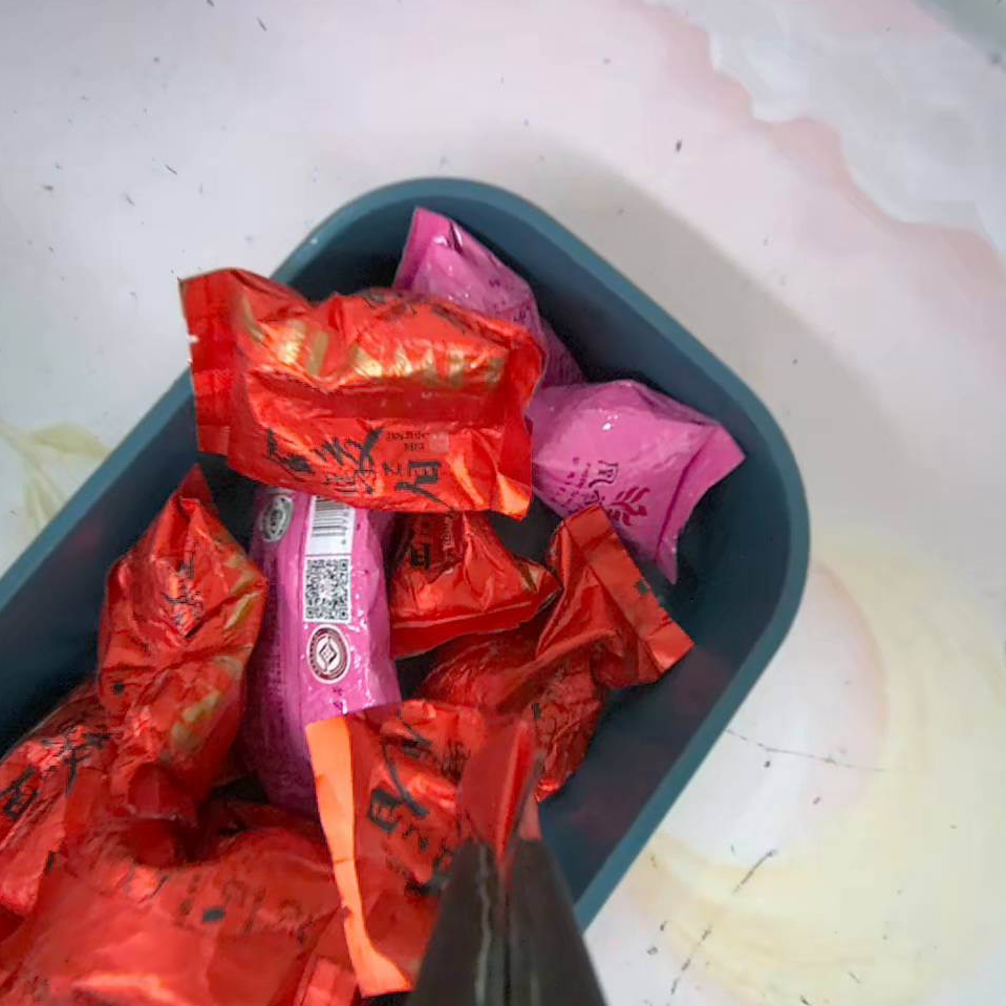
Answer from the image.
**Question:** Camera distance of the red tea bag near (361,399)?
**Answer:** 18.2 centimetres.

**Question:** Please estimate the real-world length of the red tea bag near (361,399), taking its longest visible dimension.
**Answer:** Probably 8.9 centimetres.

